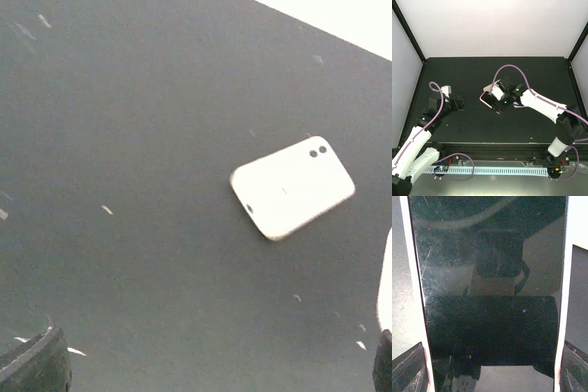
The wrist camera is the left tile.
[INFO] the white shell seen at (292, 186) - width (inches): 3
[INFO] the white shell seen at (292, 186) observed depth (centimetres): 40
